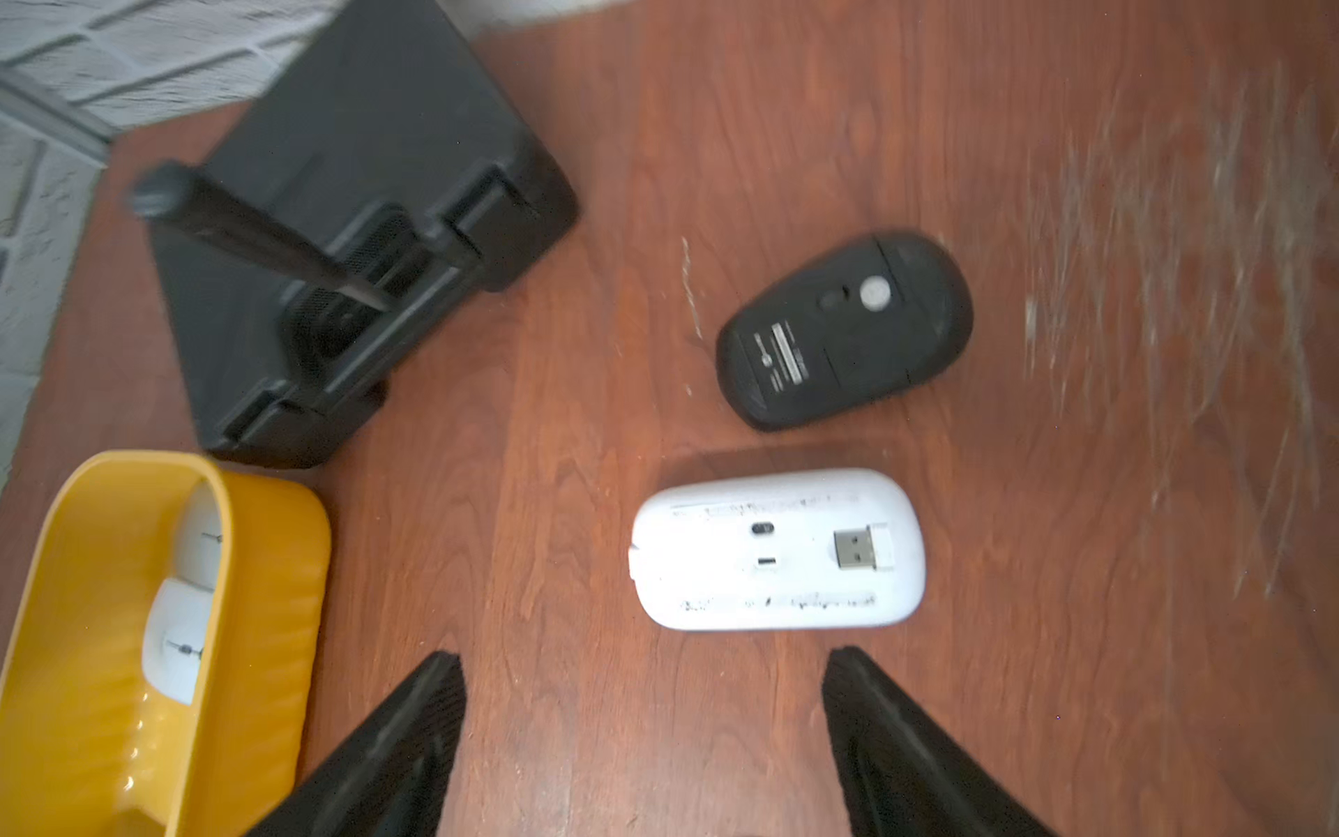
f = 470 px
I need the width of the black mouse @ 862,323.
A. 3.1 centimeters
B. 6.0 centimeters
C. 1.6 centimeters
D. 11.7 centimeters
B
